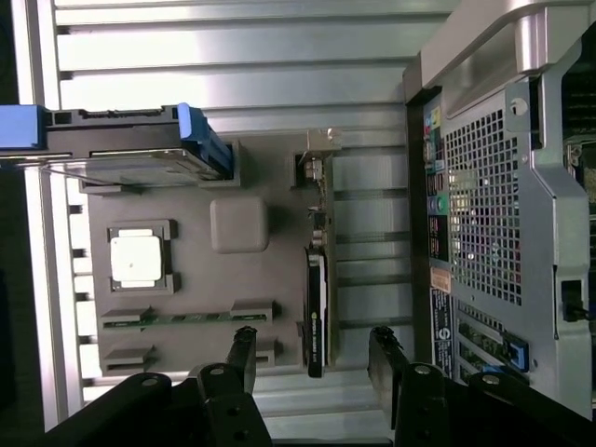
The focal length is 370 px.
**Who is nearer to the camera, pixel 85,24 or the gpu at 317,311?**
gpu at 317,311

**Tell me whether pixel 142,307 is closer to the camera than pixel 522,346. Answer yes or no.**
no

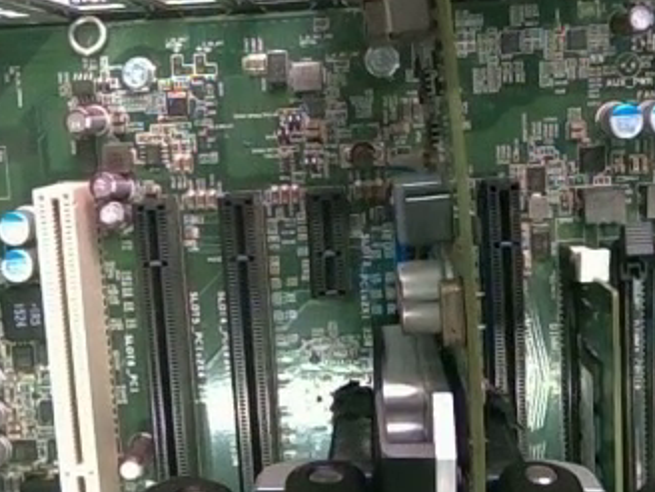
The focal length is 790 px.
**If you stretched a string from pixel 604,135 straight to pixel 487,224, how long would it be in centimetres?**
3.6

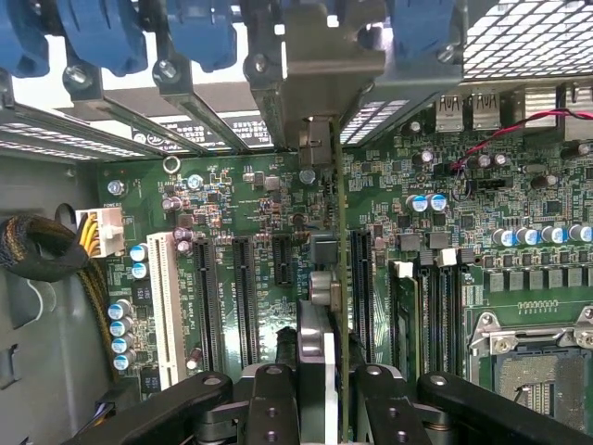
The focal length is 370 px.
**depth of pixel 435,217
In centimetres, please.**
19.1

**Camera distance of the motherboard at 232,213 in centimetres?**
19.1

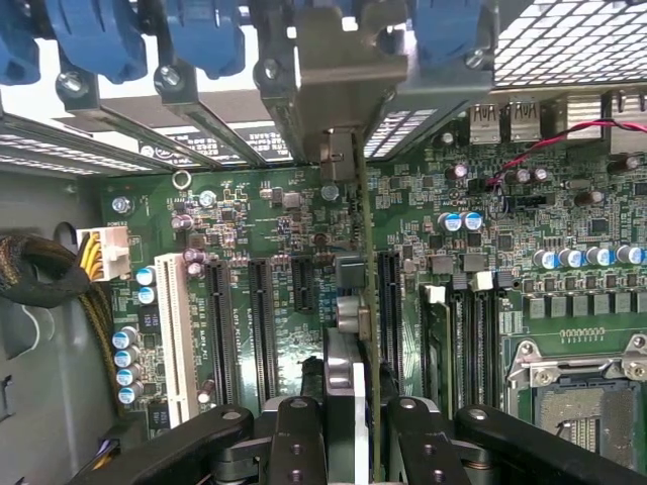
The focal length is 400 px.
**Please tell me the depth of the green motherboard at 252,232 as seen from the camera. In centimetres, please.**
19.1

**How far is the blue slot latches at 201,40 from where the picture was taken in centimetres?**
6.9

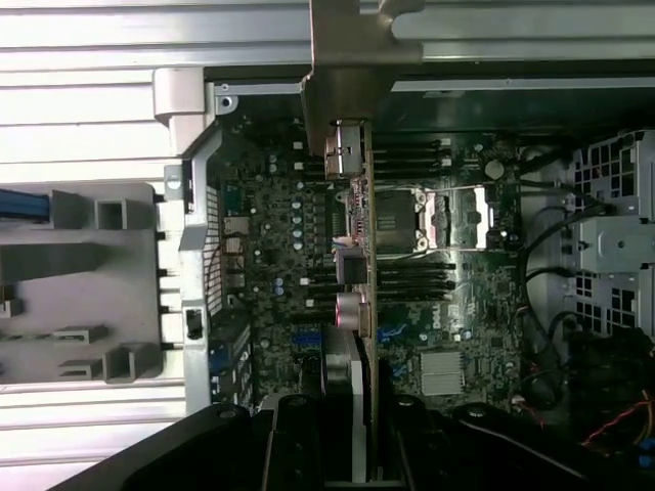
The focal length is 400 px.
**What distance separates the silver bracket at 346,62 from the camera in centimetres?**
9.4

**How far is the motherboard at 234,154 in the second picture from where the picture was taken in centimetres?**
19.1

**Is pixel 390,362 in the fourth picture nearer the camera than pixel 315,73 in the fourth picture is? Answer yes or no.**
no

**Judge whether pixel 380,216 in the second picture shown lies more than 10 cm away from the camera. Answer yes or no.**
yes

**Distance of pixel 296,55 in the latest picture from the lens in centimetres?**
42.8

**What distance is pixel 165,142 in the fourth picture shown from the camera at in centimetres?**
12.5

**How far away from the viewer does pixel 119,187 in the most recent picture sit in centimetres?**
42.2

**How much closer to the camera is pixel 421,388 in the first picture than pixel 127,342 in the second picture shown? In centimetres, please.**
10.8

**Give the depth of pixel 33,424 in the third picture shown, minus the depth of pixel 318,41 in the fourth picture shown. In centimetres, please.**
7.1

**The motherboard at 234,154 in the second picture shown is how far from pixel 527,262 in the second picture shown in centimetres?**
7.6

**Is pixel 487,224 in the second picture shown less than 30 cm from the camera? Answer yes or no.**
yes

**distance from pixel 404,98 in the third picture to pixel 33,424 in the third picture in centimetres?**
18.5

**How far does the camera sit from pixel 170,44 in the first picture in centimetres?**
32.8

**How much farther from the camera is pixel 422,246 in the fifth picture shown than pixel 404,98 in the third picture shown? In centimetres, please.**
31.9

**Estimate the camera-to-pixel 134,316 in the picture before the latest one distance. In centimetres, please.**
19.3

